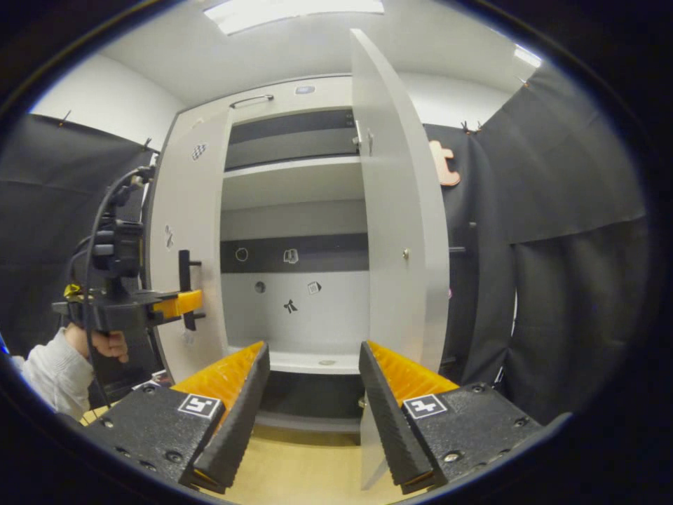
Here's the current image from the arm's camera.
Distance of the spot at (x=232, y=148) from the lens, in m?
Around 0.511m.
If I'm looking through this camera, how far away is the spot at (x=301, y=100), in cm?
Around 38.5cm.
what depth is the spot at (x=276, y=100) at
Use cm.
Around 39.1cm.
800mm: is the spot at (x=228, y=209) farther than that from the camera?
No.
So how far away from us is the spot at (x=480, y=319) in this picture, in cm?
Around 84.0cm.
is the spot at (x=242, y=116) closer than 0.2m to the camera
No.
